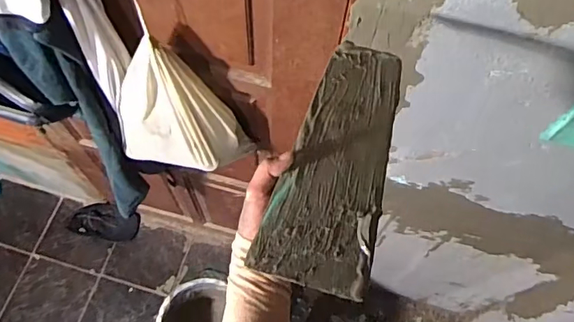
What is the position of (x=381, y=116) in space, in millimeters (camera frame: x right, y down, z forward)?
(103, -48, 537)

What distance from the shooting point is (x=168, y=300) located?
1362 millimetres

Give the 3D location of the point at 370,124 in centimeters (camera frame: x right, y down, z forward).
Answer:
(9.0, -3.9, 53.2)

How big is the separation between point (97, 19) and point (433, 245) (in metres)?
1.101

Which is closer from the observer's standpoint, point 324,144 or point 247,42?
point 324,144

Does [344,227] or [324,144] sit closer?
[344,227]

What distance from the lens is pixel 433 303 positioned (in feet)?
6.298

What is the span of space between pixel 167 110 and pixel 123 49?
138 millimetres

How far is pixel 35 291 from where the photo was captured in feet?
6.573

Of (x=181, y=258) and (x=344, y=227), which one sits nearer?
(x=344, y=227)

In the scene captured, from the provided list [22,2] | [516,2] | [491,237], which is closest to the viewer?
[516,2]

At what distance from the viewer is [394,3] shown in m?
0.646

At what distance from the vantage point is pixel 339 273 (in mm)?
450

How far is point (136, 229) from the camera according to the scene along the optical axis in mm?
2141

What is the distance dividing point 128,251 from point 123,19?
1454 millimetres

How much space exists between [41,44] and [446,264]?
135.0 cm

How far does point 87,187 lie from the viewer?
2007 millimetres

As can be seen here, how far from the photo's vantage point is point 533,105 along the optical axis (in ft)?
2.460

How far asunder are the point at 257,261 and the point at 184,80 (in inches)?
19.67

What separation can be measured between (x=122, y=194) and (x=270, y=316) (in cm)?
83.8

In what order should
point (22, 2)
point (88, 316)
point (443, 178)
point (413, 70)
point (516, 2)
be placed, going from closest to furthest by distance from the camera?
point (516, 2), point (22, 2), point (413, 70), point (443, 178), point (88, 316)

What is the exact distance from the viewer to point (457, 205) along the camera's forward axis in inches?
50.14

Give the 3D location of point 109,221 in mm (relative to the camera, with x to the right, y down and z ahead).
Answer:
(-771, 265, 2146)
